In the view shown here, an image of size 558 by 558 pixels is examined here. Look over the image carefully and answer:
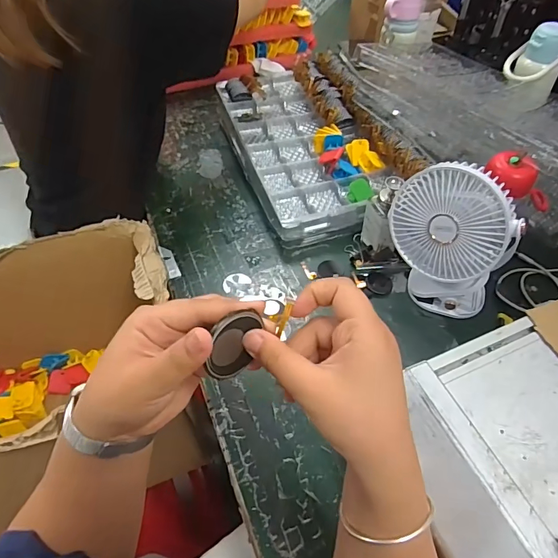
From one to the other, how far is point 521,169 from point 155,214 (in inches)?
22.37

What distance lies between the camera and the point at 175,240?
0.69 meters

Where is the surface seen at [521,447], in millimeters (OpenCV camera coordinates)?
(194, 135, 308)

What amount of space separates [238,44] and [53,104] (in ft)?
1.58

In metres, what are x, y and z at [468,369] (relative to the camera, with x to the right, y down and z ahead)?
(0.173, 0.082, 0.357)

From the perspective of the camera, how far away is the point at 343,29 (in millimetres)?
1157

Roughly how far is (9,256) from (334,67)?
2.220 ft

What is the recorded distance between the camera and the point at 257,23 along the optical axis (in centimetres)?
99.3

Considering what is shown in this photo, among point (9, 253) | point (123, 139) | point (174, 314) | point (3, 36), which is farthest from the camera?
point (123, 139)

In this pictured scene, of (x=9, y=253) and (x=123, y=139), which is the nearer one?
(x=9, y=253)

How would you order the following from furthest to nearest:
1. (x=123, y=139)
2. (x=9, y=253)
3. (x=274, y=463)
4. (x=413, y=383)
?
(x=123, y=139) → (x=9, y=253) → (x=274, y=463) → (x=413, y=383)

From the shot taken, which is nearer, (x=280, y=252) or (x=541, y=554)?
(x=541, y=554)

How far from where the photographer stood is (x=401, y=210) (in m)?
0.53

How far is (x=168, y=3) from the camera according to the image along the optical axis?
612 mm

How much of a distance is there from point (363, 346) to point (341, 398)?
0.107 ft

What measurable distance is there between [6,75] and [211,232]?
0.38 metres

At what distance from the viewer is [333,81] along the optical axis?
33.18 inches

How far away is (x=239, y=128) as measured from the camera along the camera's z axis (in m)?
0.82

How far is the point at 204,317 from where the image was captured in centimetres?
25.8

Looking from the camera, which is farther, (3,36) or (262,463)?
(3,36)

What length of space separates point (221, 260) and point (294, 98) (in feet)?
1.42

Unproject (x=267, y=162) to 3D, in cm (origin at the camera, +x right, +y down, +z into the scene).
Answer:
(-1.8, -21.1, 76.4)

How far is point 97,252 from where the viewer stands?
644mm
